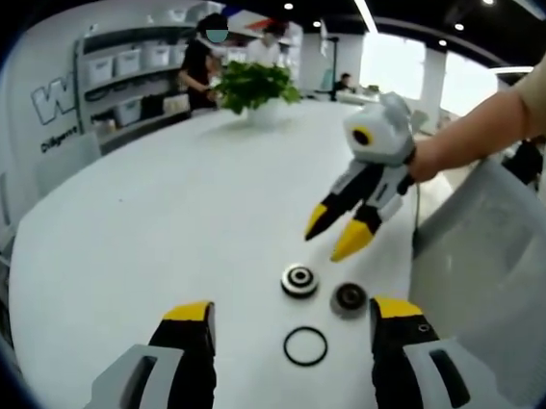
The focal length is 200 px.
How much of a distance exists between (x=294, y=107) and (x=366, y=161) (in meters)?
1.27

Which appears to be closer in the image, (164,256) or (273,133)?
(164,256)

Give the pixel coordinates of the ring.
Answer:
[305,345]

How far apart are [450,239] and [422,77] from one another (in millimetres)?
5301

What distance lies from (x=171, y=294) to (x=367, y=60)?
18.001 feet

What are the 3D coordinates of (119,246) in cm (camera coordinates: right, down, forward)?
(-27.1, 7.2, 28.2)

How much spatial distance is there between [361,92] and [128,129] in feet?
13.63

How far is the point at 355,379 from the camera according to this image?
0.13m

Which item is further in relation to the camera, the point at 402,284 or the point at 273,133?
the point at 273,133

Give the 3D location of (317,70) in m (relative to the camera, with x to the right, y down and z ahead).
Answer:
(1.008, -3.256, 4.133)

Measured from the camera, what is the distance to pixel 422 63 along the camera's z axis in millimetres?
2972

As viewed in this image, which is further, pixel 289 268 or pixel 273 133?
pixel 273 133

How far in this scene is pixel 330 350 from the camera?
0.16 m

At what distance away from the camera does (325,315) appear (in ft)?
0.65

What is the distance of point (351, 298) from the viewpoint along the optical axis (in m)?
0.19

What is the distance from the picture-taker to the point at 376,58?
351.0cm

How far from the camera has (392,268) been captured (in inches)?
9.49

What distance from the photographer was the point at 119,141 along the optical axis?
71.86 inches
